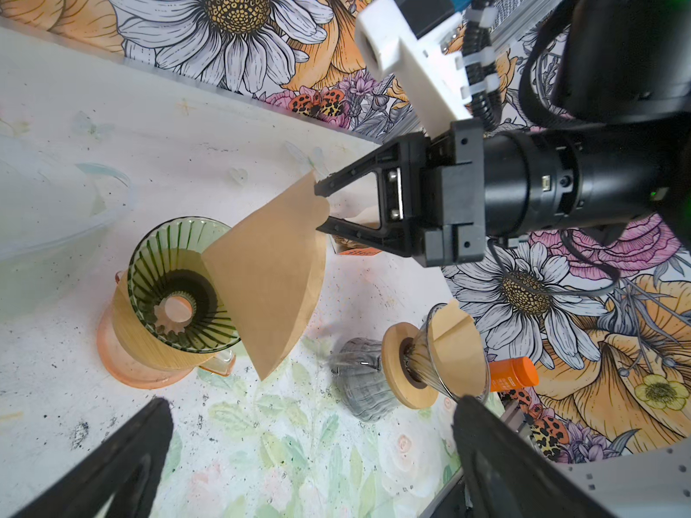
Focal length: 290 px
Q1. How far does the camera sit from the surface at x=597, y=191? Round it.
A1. About 17 cm from the camera.

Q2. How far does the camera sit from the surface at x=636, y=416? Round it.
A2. About 63 cm from the camera.

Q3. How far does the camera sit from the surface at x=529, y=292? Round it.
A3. About 73 cm from the camera.

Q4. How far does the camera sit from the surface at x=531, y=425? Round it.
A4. About 75 cm from the camera.

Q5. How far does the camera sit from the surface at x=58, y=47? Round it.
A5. About 35 cm from the camera.

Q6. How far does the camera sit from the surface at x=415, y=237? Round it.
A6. About 17 cm from the camera.

